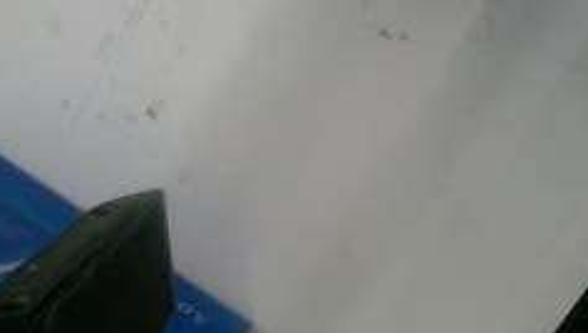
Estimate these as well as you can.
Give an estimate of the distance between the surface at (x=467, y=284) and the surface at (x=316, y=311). Close to 8.8 centimeters.
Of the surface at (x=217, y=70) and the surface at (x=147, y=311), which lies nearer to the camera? Closer: the surface at (x=147, y=311)
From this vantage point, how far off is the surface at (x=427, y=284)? It's roughly 29.3 centimeters from the lens.
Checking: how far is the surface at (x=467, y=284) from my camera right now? 28.7 centimeters.
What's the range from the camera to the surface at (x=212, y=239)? The camera is 32.5 centimeters from the surface at (x=212, y=239).
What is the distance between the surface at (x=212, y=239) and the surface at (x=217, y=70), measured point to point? Approximately 9.9 centimeters.
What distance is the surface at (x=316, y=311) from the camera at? The surface at (x=316, y=311) sits about 31.1 centimeters away.
